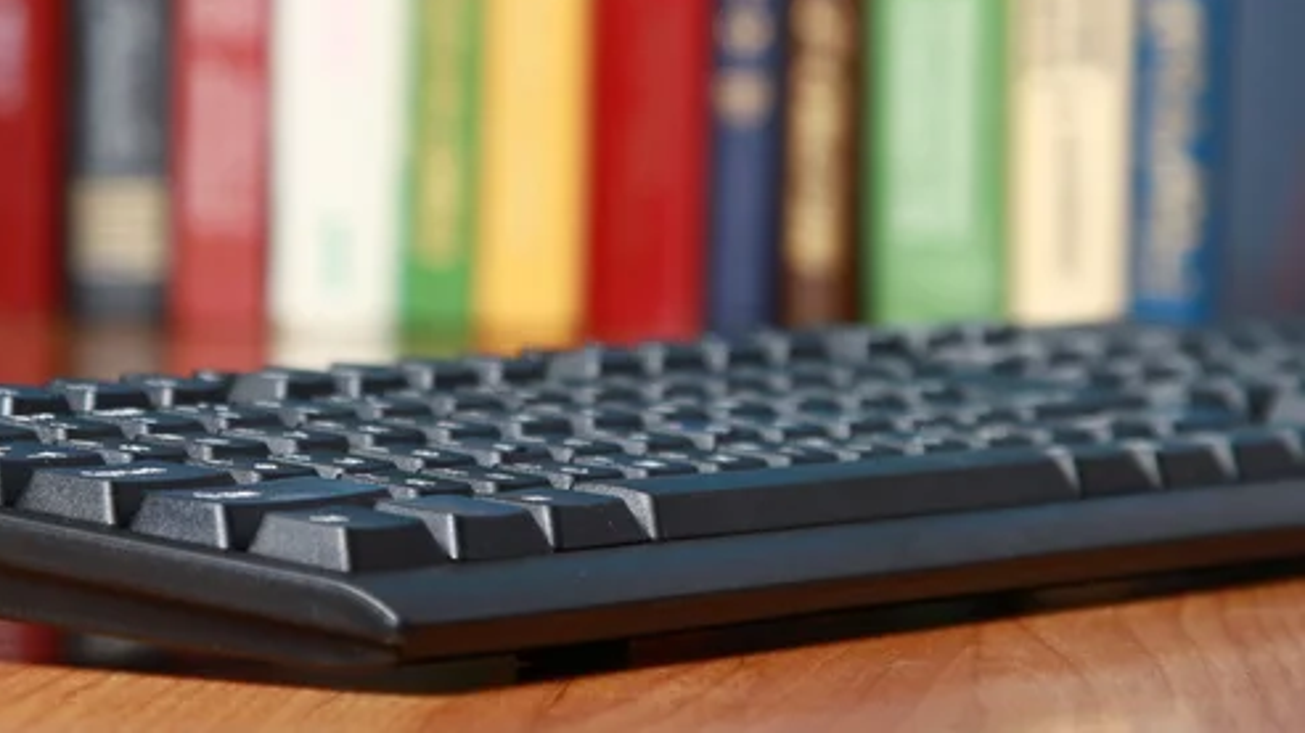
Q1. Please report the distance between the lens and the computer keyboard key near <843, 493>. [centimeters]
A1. 72.7 centimeters

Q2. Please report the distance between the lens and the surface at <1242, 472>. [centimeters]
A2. 80.3 centimeters

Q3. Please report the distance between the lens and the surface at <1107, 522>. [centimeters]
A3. 76.1 centimeters

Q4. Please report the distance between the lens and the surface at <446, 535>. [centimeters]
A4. 66.3 centimeters

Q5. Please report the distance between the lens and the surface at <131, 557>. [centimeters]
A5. 65.7 centimeters

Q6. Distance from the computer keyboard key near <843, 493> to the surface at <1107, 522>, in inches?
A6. 2.4 inches

